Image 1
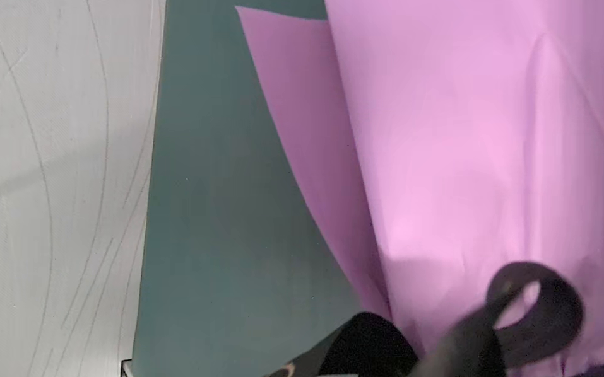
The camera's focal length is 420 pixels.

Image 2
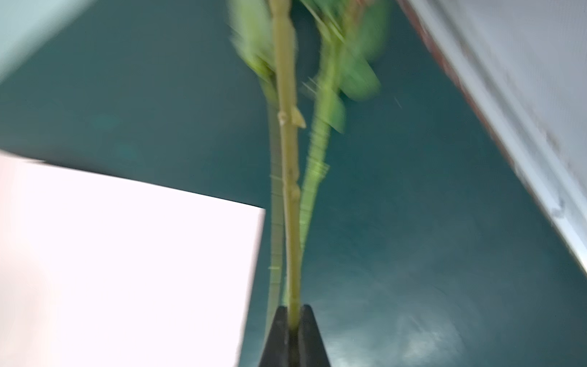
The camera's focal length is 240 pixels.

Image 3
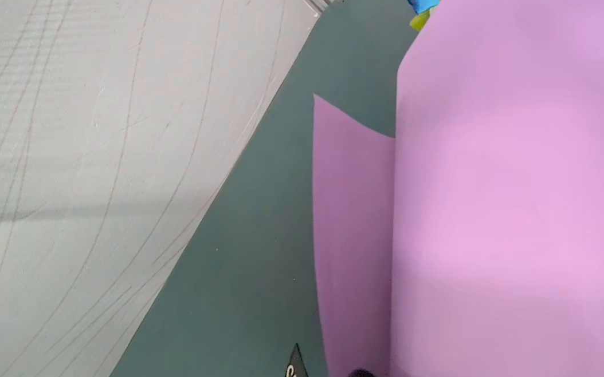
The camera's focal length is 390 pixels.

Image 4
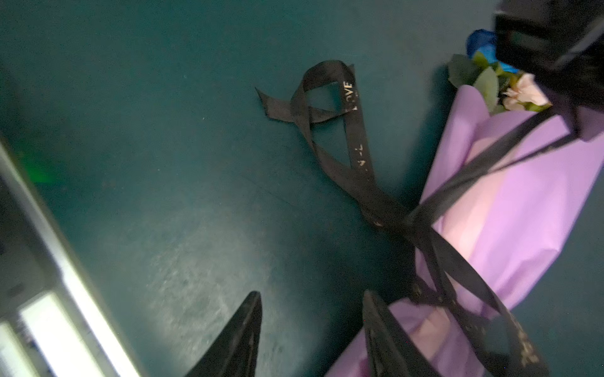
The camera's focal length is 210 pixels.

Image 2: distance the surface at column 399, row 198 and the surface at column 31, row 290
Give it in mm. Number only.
416
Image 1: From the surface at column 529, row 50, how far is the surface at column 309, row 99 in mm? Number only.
92
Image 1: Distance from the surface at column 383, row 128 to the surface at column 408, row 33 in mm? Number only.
30
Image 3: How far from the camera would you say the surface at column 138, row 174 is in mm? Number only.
632
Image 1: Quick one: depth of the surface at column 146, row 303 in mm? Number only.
617
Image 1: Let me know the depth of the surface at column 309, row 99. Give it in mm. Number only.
176
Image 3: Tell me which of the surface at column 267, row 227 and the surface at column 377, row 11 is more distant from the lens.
surface at column 377, row 11
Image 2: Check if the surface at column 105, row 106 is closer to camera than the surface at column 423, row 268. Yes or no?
No
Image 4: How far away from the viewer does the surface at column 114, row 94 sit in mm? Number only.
202
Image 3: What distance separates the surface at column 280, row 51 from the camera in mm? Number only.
718
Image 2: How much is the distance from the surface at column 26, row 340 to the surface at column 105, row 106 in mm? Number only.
270
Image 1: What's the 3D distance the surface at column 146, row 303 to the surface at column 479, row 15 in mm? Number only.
591
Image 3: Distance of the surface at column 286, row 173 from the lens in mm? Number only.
436
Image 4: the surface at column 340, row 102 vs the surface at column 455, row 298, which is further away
surface at column 340, row 102
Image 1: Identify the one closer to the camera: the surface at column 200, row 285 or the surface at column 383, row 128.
surface at column 383, row 128
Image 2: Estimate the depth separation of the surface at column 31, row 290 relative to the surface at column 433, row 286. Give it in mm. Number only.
71
